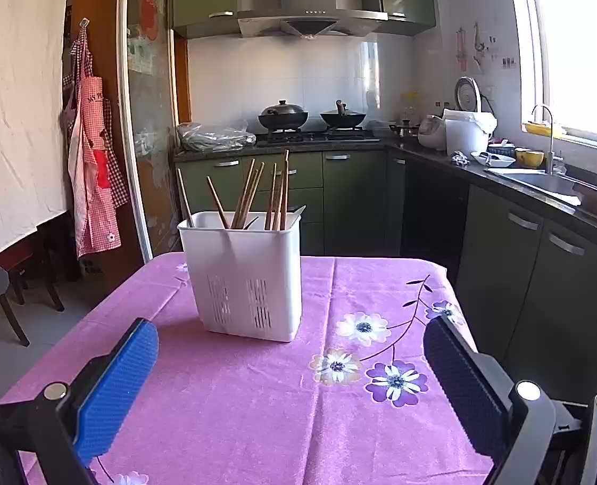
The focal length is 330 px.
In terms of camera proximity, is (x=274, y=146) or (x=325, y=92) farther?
(x=325, y=92)

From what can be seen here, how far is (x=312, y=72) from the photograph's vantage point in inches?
85.72

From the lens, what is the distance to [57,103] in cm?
103.8

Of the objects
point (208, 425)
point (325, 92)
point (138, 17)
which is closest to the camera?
point (208, 425)

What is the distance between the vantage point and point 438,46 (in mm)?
1831

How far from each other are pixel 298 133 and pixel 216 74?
2.540 feet

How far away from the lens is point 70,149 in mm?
1114

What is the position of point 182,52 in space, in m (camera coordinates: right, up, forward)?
(-0.812, 1.334, 1.928)

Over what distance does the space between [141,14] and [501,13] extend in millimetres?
1914

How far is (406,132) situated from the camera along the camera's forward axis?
2064 mm

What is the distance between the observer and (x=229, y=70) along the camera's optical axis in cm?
210.9

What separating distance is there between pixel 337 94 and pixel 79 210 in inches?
74.58

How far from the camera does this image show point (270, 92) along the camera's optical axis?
2190 mm

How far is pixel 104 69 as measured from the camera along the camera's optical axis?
3.589 ft

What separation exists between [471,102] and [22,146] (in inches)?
82.21

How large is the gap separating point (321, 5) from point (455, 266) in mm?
1784

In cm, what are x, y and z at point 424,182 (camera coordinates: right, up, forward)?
(59.5, 27.6, 144.5)

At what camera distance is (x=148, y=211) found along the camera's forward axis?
4.787 ft

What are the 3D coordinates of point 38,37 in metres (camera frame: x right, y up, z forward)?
(-1.040, 0.819, 0.797)

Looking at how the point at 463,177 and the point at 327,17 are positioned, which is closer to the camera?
the point at 463,177

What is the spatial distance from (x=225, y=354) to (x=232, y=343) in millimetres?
23

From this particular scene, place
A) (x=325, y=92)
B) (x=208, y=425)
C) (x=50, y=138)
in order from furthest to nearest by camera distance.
(x=325, y=92) → (x=50, y=138) → (x=208, y=425)

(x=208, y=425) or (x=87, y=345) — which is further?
(x=87, y=345)
